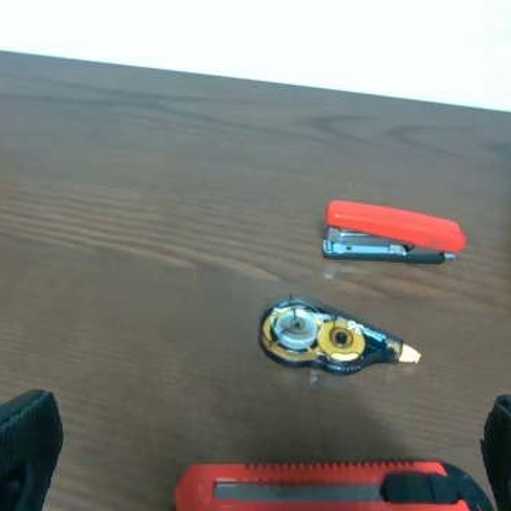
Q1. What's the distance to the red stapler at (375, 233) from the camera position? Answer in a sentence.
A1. The red stapler at (375, 233) appears at a camera distance of 33.4 cm.

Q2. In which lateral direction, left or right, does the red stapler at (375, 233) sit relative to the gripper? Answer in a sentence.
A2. In the photo, the red stapler at (375, 233) is found to the right of the gripper.

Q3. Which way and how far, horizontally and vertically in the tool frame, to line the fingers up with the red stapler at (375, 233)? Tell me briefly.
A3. Go 7.6 cm right and 6.0 cm down.

